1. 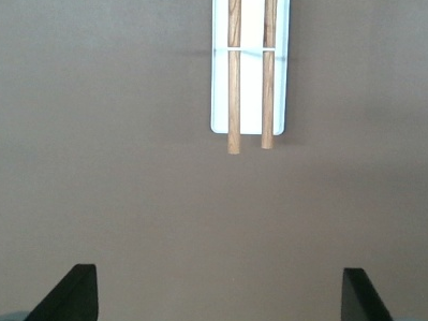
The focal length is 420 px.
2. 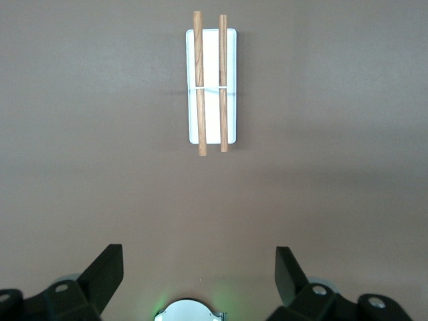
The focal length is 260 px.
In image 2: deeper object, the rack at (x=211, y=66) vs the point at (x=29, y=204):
The point at (x=29, y=204)
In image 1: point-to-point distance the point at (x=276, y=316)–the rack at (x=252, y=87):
0.376 m
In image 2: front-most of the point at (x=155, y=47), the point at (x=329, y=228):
The point at (x=155, y=47)
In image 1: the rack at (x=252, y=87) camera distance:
0.545 m
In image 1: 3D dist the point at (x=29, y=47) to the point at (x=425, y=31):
0.566 m
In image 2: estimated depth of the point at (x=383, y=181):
0.608 m
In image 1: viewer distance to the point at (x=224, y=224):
0.650 m
